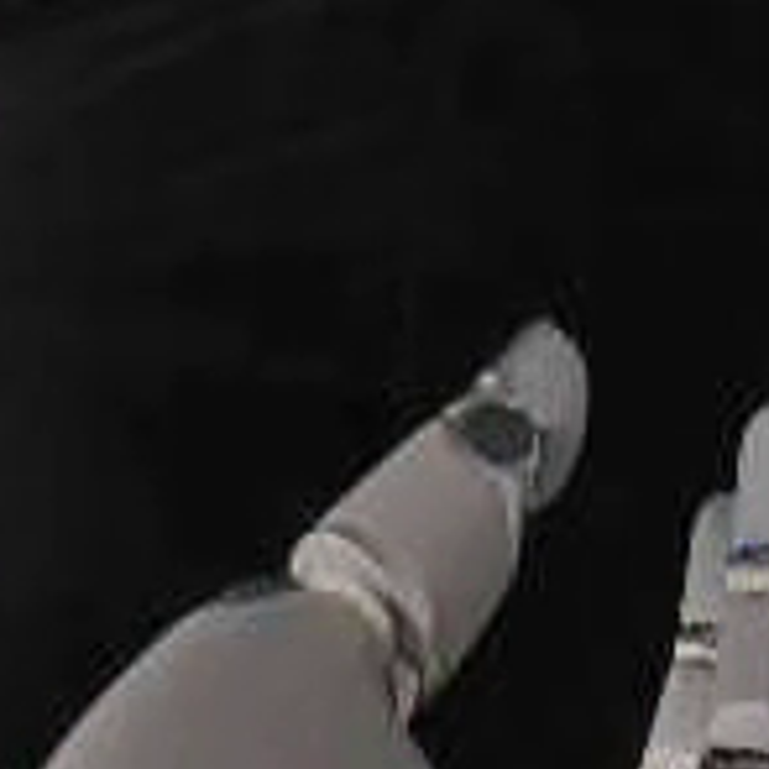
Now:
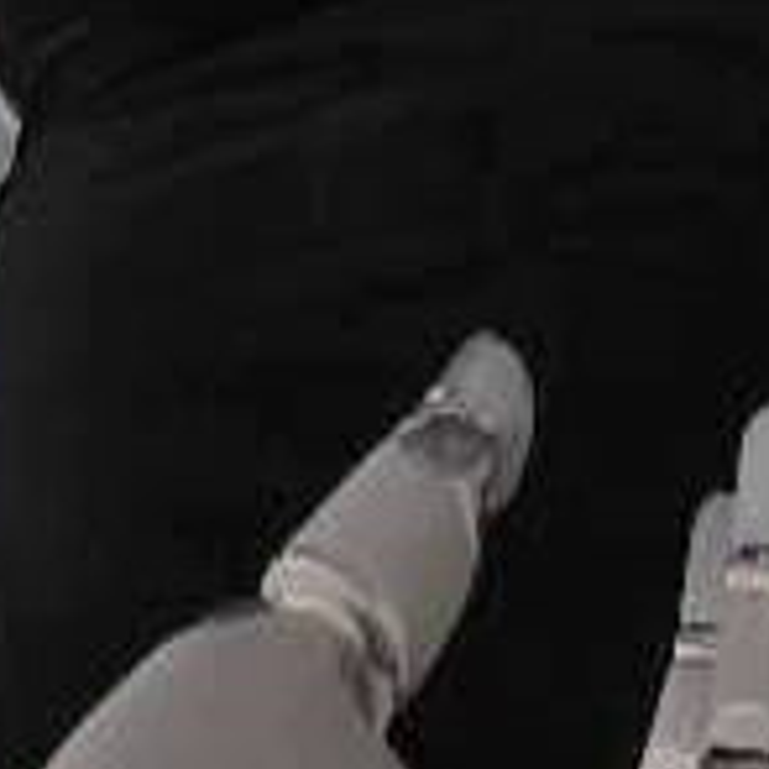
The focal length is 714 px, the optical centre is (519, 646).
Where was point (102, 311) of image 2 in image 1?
[39, 227]
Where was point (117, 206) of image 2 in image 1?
[52, 123]
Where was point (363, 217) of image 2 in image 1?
[299, 107]
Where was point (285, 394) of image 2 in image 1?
[224, 288]
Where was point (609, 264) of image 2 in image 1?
[548, 136]
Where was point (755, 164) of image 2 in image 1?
[696, 35]
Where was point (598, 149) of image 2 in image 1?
[536, 26]
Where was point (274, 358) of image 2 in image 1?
[213, 253]
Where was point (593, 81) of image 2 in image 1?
out of view
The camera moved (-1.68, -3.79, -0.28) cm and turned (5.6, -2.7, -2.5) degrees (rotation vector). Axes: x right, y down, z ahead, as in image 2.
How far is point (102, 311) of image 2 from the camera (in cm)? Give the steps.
Same point in image 1: (39, 227)
Lens distortion: too large to triangulate
Depth ≈ 103.0 cm
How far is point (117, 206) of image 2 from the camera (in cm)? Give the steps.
Same point in image 1: (52, 123)
Lens distortion: too large to triangulate
Depth ≈ 110.8 cm
